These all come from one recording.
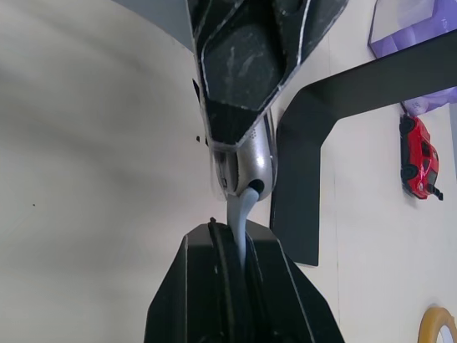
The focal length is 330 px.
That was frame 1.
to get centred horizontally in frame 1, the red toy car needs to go left.
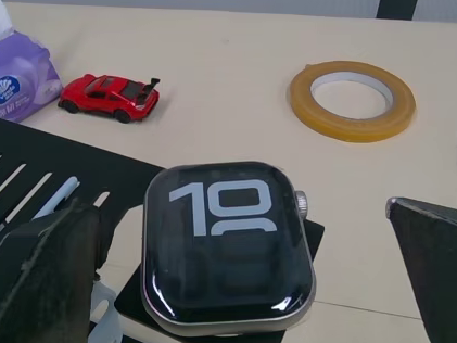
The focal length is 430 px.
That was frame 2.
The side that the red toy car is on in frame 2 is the left.
